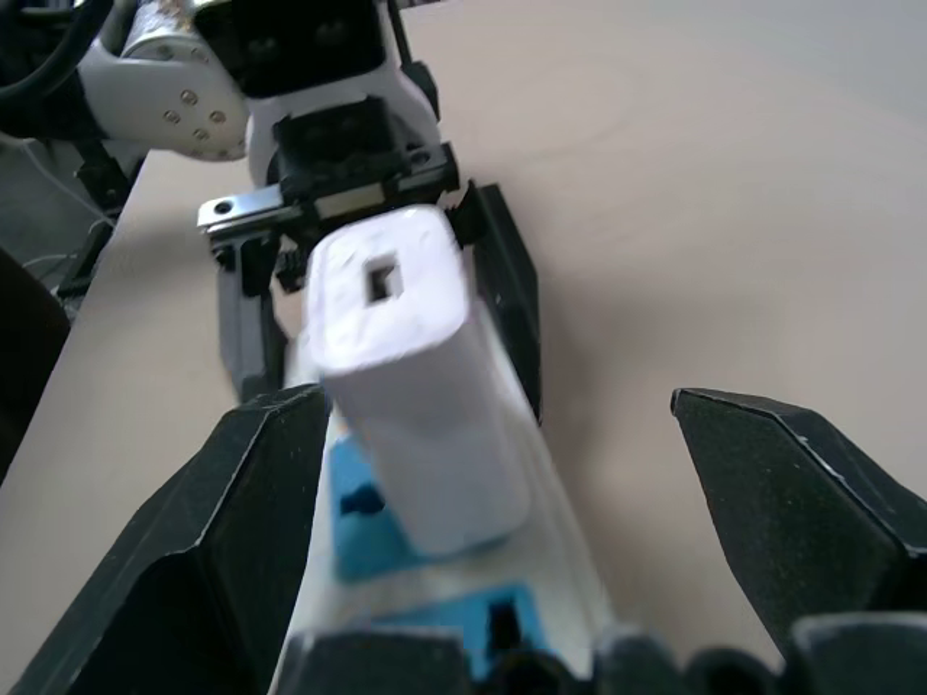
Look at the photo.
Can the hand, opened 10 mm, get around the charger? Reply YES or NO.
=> NO
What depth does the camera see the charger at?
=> about 94 mm
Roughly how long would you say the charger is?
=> about 70 mm
